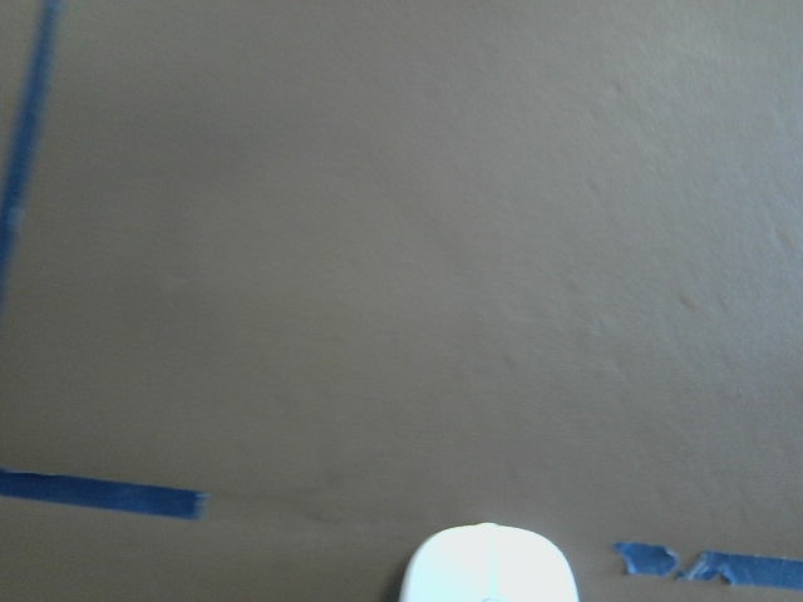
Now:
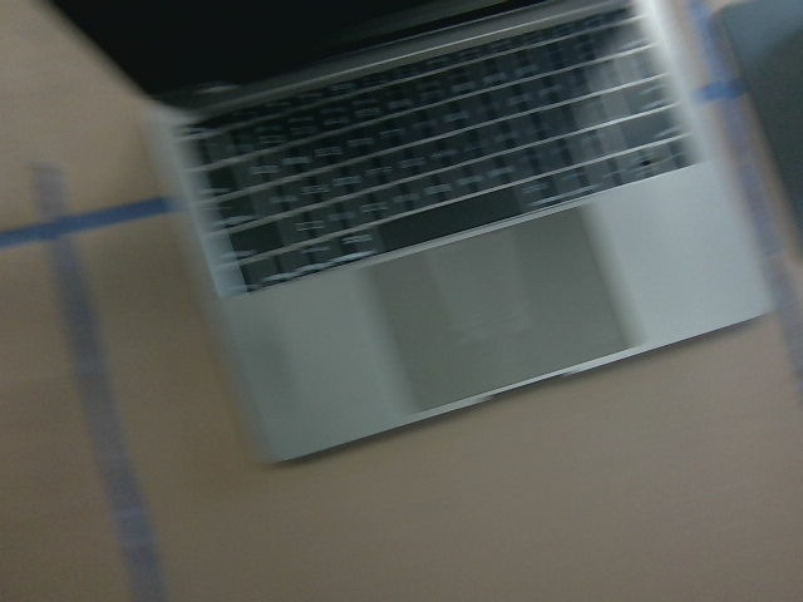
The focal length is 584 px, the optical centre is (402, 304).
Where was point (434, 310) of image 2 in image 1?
out of view
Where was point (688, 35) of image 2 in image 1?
out of view
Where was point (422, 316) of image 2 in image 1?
out of view
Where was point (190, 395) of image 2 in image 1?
out of view
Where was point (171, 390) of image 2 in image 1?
out of view
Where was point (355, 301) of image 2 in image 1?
out of view
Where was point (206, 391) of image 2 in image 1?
out of view
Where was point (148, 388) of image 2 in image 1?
out of view
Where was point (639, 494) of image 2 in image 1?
out of view
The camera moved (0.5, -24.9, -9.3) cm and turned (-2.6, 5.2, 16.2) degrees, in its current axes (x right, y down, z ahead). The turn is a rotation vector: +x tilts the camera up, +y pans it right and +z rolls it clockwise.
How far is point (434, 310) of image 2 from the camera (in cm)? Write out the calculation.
In image 1: out of view, so can't triangulate
Estimated depth ≈ 32.2 cm
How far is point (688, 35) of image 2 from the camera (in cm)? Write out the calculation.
In image 1: out of view, so can't triangulate
Estimated depth ≈ 34.7 cm
